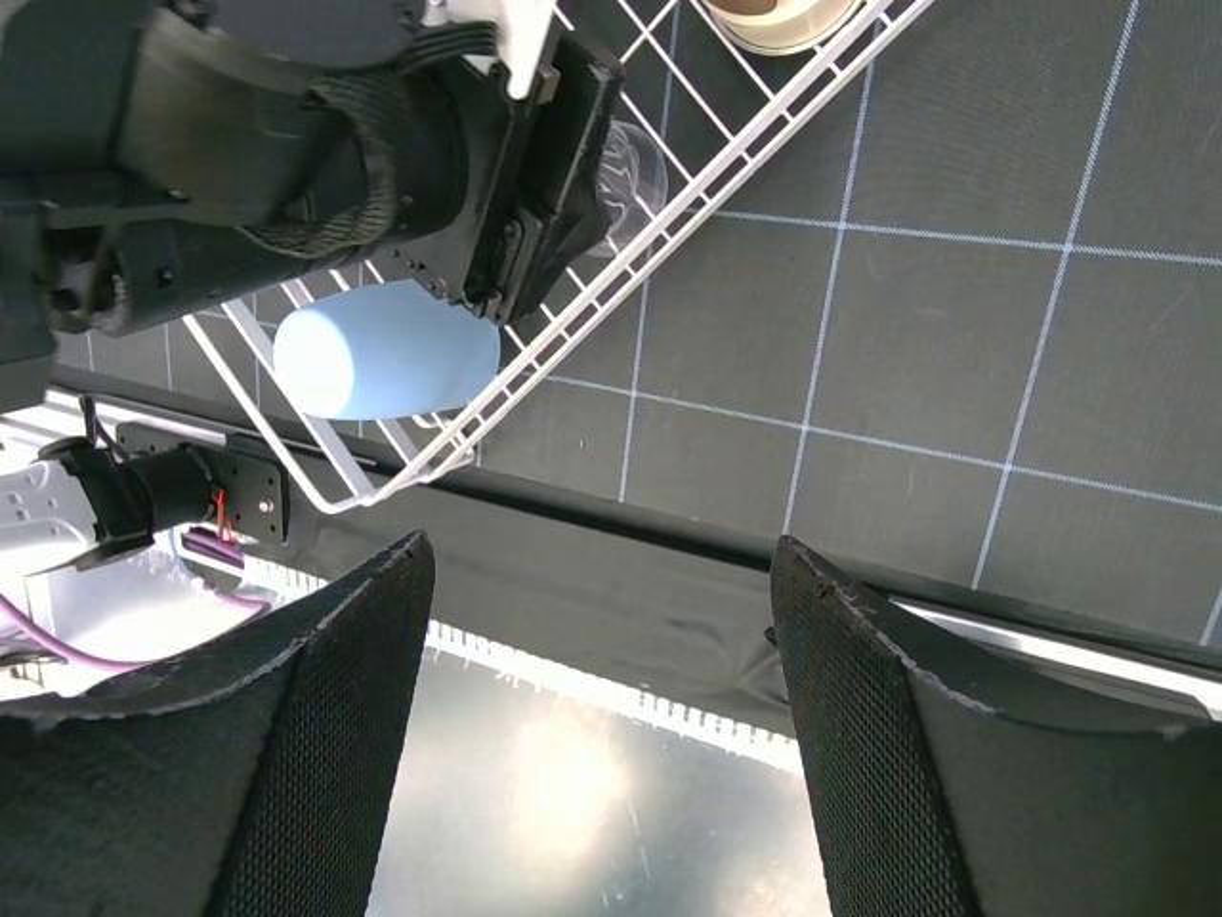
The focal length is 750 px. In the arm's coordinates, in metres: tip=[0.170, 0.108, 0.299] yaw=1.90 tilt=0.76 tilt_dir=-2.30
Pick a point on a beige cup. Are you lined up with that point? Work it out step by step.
Beige cup: at (783, 33)
Spot straight below the gripper: (834, 382)
Error right in the image ≈ -0.020 m
Error up in the image ≈ 0.155 m
Image right, in the arm's axes = (cos(yaw), sin(yaw)) = (cos(1.90), sin(1.90)) = (-0.323, 0.946)
Image up, in the arm's axes = (-sin(yaw), cos(yaw)) = (-0.946, -0.323)
Move = error right * image right + error up * image up = -0.020 * (-0.323, 0.946) + 0.155 * (-0.946, -0.323) = (-0.140, -0.069) m
New position = tip + move = (0.170, 0.108) + (-0.140, -0.069) = (0.030, 0.039) m
Distance to move = sqrt((-0.140)^2 + (-0.069)^2) = 0.156 m
Lined up (within 0.02 m)? 0.156 >= 0.02, so no
